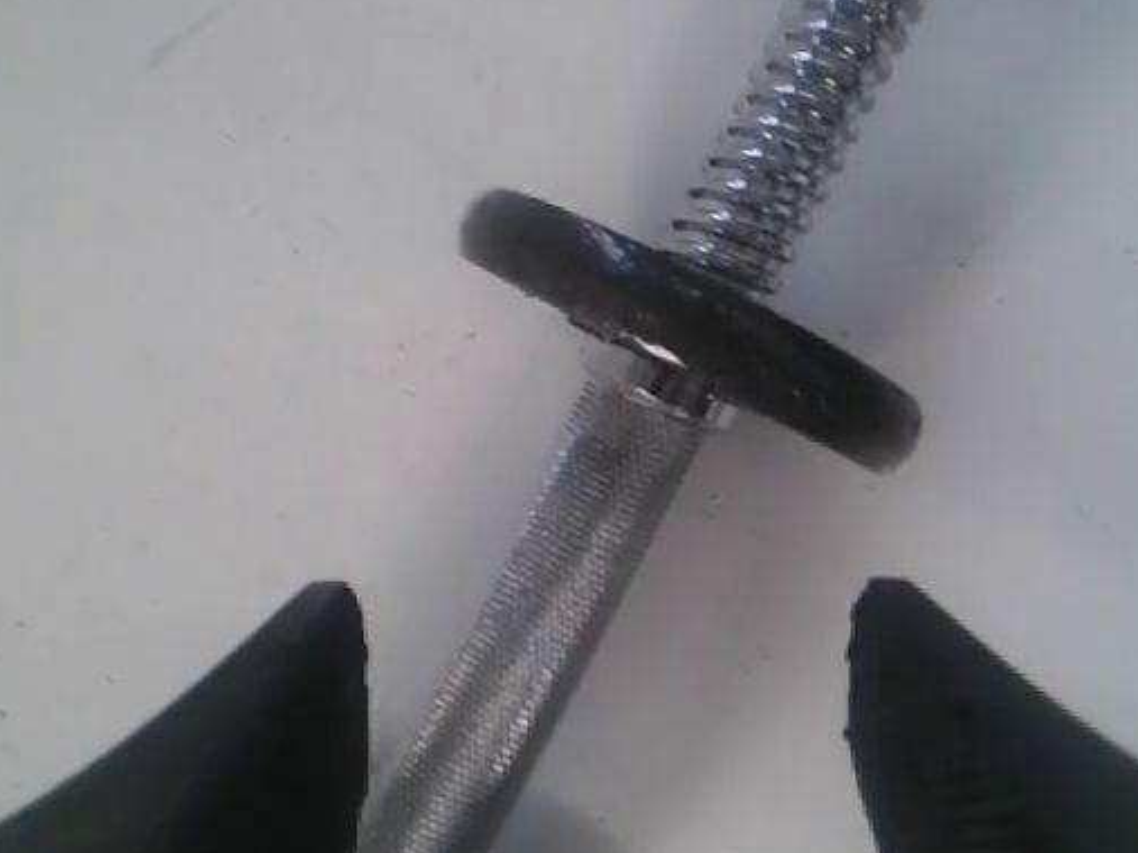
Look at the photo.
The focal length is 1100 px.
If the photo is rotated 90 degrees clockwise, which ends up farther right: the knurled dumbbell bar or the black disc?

The black disc.

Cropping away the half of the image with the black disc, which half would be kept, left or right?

Left.

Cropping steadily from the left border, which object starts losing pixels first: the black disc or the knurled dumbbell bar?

The knurled dumbbell bar.

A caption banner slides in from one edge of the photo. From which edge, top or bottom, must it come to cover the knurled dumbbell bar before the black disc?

Bottom.

